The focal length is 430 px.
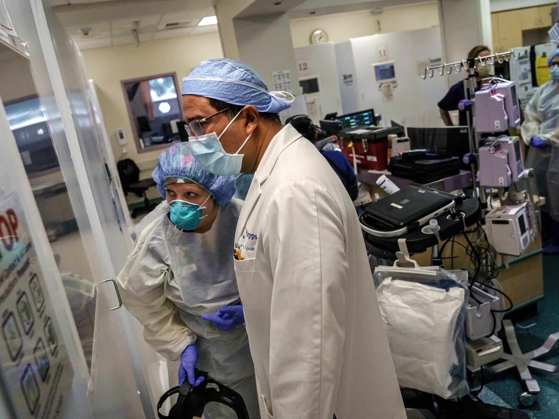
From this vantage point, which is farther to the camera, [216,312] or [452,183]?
[452,183]

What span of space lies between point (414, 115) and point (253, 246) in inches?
255

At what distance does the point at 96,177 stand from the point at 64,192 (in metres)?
1.12

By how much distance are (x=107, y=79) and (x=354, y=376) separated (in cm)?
769

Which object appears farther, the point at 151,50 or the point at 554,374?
the point at 151,50

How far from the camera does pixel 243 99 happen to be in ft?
3.74

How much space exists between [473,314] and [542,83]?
528cm

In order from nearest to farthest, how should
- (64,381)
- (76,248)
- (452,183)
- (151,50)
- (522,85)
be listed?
(64,381)
(76,248)
(452,183)
(522,85)
(151,50)

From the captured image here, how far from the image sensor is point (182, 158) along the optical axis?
54.2 inches

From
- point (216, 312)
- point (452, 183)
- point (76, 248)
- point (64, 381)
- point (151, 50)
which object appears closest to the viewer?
point (64, 381)

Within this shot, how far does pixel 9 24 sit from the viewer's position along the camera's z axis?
0.87 m

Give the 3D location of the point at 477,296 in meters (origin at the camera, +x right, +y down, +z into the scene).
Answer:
(0.92, 0.40, 2.00)

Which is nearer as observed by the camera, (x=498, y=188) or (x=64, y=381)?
(x=64, y=381)

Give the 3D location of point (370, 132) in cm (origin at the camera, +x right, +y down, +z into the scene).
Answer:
(75, -63, 355)

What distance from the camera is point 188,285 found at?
1.40 meters

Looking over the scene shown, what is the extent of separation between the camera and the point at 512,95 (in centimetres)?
223

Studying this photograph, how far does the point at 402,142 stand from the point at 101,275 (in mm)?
2641

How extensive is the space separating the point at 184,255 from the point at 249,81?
1.96ft

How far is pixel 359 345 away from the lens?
45.7 inches

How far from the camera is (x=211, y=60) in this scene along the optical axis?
121cm

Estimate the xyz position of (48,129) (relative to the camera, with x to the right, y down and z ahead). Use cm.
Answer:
(-53, -18, 99)

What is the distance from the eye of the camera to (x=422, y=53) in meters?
6.54

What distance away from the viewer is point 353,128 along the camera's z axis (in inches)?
161
